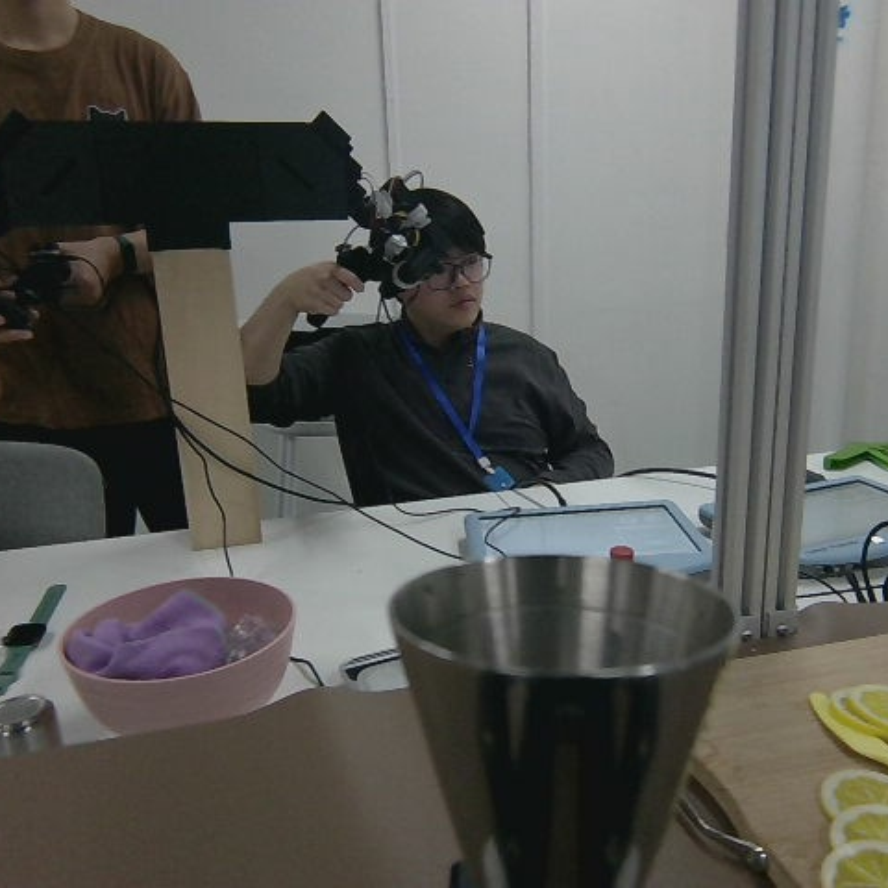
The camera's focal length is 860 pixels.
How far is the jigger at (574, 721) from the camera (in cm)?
17.1
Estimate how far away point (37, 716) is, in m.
0.692
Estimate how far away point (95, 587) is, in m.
1.050
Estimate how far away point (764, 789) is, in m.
0.488
